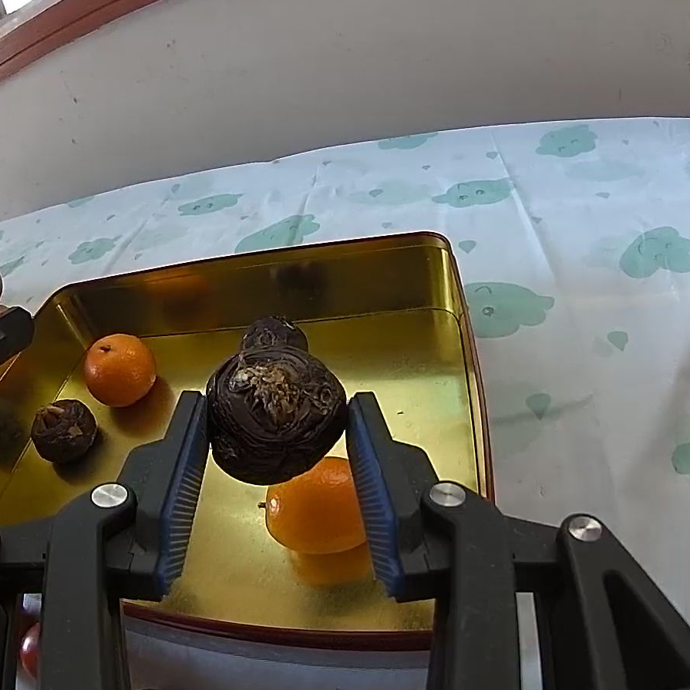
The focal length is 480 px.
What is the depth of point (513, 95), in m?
0.494
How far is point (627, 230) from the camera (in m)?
0.246
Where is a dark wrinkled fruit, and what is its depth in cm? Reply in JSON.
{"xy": [276, 424], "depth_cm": 11.2}
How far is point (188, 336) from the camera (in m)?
0.287
